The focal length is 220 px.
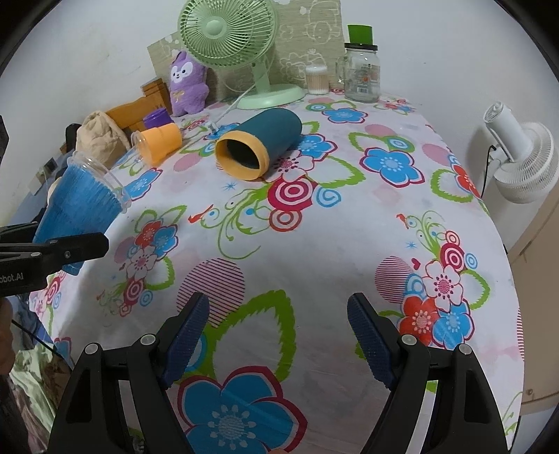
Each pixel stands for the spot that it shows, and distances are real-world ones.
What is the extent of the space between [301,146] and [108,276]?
0.29 m

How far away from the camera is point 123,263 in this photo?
0.19m

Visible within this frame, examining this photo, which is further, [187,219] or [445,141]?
[445,141]

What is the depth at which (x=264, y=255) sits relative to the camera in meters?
0.17

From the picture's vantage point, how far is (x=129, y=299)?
0.532ft

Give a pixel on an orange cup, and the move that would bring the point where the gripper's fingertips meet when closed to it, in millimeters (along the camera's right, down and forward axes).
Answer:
[157,141], offset (-201, -199, 162)

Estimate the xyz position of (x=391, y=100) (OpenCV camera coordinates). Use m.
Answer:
(0.276, -0.337, 0.386)

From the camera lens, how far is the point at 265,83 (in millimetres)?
412

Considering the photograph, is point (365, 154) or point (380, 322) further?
point (365, 154)

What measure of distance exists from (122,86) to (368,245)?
3.114 ft

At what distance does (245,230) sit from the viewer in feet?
0.62

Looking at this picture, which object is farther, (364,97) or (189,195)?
(364,97)

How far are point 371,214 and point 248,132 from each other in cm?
14.5

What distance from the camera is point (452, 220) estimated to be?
0.16 meters

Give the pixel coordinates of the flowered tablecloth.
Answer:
[314, 244]

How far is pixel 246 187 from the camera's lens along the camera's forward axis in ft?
0.75

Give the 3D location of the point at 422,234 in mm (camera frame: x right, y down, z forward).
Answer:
(126, -4, 156)

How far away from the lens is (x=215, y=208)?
216 millimetres

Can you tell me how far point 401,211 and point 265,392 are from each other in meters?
0.18
